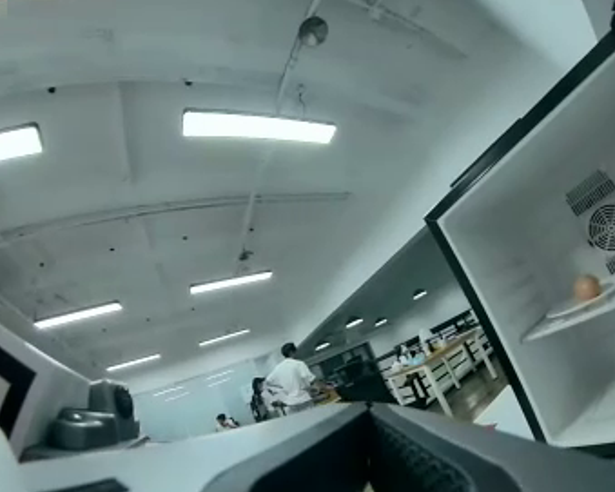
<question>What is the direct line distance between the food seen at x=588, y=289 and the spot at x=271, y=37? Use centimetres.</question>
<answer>227</answer>
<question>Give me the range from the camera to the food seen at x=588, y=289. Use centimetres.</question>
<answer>27</answer>
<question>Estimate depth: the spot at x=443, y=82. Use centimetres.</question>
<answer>243</answer>
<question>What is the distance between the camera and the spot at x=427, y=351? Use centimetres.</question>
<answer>295</answer>
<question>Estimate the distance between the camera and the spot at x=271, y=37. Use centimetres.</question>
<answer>177</answer>
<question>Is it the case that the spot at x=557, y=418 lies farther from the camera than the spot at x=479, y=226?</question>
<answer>No</answer>
